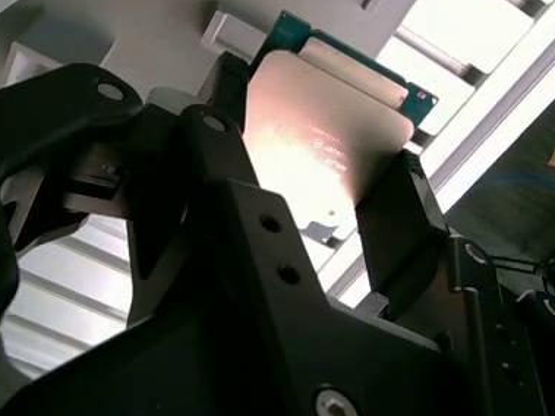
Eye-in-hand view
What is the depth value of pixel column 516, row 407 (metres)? Looks like 0.081 m.
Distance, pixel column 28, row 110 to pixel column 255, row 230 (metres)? It's about 0.042 m.
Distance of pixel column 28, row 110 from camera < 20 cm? Yes
